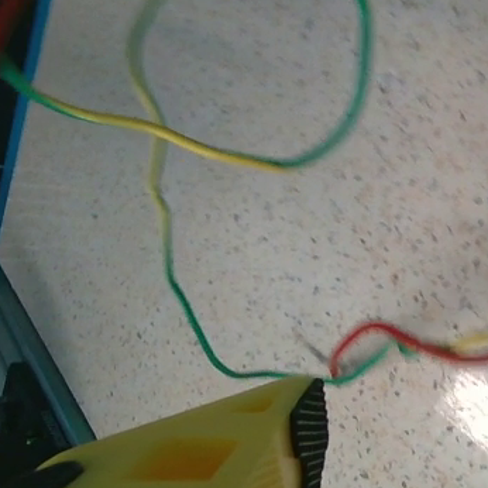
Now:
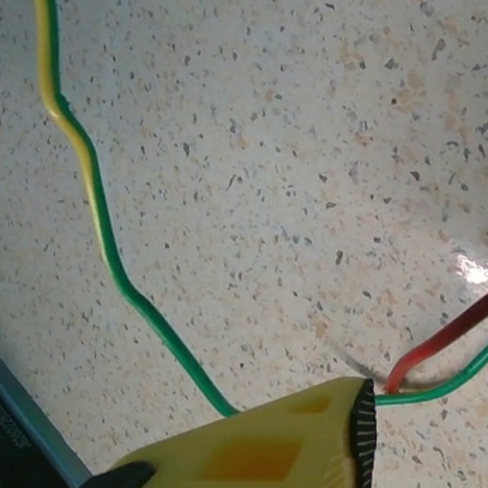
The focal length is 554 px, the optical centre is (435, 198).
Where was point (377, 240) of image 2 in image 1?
[337, 279]
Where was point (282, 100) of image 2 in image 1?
[298, 193]
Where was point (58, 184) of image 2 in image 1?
[143, 237]
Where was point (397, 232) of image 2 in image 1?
[349, 274]
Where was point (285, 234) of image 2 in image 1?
[286, 275]
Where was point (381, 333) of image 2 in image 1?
[332, 339]
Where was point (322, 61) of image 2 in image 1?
[323, 172]
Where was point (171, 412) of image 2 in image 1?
[187, 406]
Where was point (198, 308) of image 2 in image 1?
[222, 326]
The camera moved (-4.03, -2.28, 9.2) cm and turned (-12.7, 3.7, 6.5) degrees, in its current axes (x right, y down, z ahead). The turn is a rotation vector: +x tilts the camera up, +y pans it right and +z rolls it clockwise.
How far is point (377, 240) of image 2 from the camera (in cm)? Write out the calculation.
Same point in image 1: (337, 279)
Lens distortion: small
Without the rotation = (337, 279) rotated by (12.7, -3.7, -6.5) degrees = (304, 169)
Shift in x = 304 - 377 = -73 px
Pixels from centre = 304 - 435 = -131 px
Depth = (focal length * move right - pixels from centre * move ahead) / shift = (554 * (-4.03) - (-131) * 9.2) / (-73) = (-2232.62 - (-1205.2)) / (-73) = -1027.42 / (-73) = 14.1 cm
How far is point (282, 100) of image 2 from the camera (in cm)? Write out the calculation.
Same point in image 1: (298, 193)
Lens distortion: small
Without the rotation = (298, 193) rotated by (12.7, -3.7, -6.5) degrees = (249, 85)
Shift in x = 249 - 282 = -33 px
Pixels from centre = 249 - 435 = -186 px
Depth = (focal length * move right - pixels from centre * move ahead) / shift = (554 * (-4.03) - (-186) * 9.2) / (-33) = (-2232.62 - (-1711.2)) / (-33) = -521.42 / (-33) = 15.8 cm
